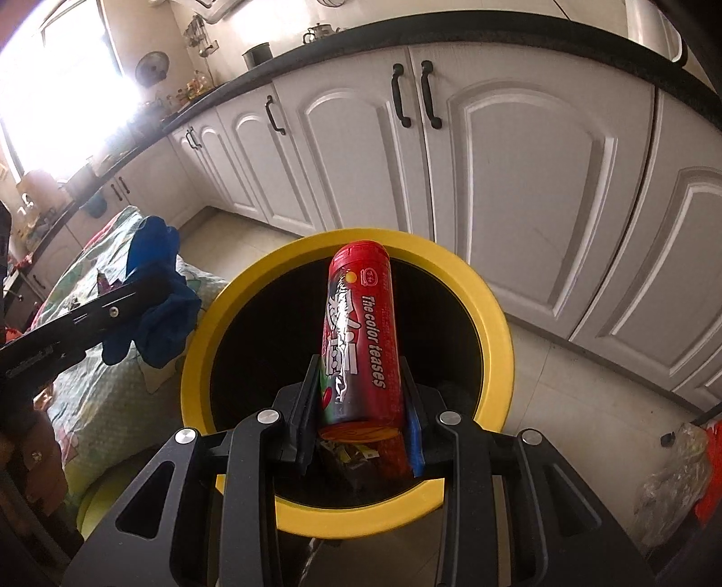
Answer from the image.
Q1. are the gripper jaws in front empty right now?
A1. No, they're holding a red and dark cylindrical container.

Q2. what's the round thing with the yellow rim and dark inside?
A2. It's an open bin or bucket.

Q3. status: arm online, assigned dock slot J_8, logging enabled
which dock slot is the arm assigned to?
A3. The arm is assigned to dock slot J_8.

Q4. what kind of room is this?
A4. It looks like a kitchen, with white cabinets under a dark countertop.

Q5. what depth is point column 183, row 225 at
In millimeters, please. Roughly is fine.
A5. 1519 millimetres

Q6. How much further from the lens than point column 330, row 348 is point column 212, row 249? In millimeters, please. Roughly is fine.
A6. 1264 millimetres

